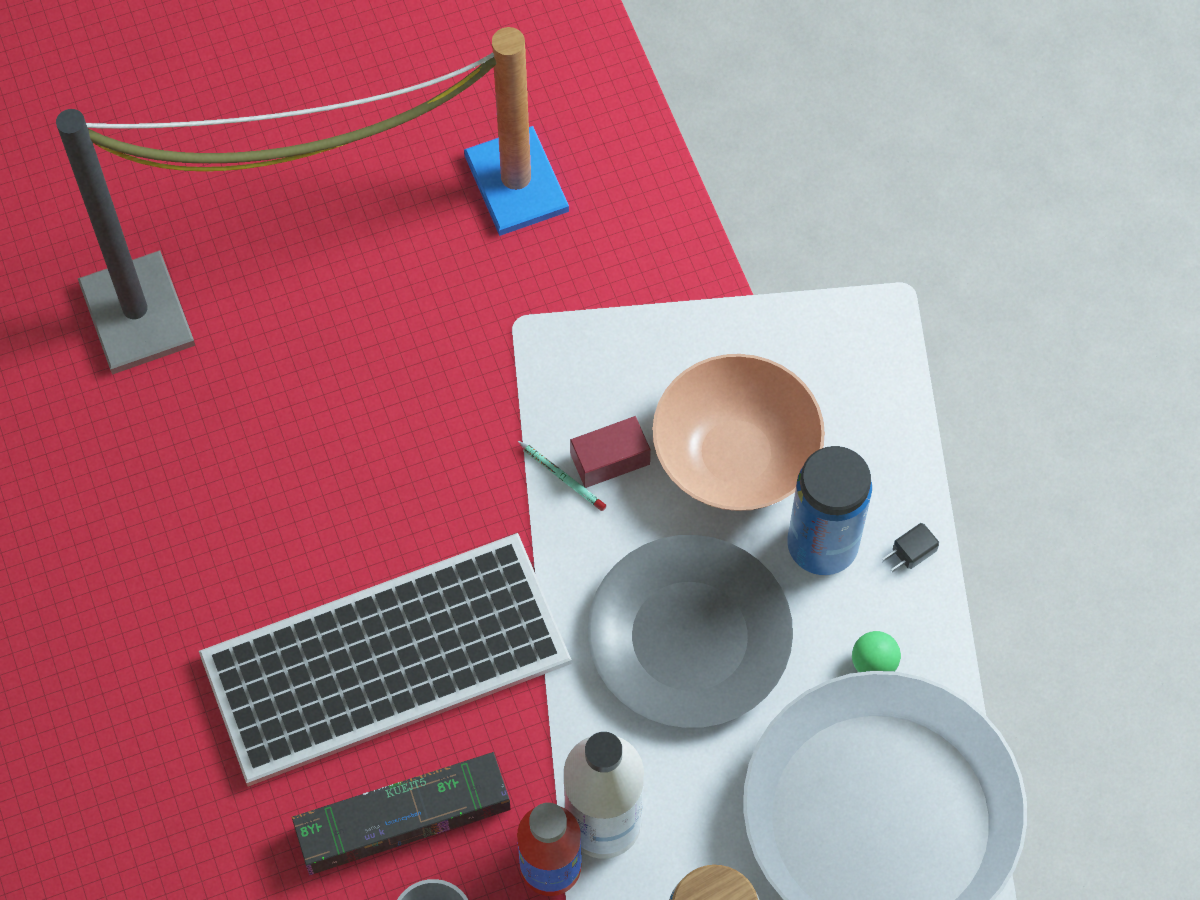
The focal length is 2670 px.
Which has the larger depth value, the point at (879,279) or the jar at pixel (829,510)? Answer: point at (879,279)
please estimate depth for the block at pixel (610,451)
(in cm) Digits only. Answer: 240
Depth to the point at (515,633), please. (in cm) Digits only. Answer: 235
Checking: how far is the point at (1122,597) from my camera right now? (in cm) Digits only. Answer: 328
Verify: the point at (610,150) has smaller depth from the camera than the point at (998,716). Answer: Yes
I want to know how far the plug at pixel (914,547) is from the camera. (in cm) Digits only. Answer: 238
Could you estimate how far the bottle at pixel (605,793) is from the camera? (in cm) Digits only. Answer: 214
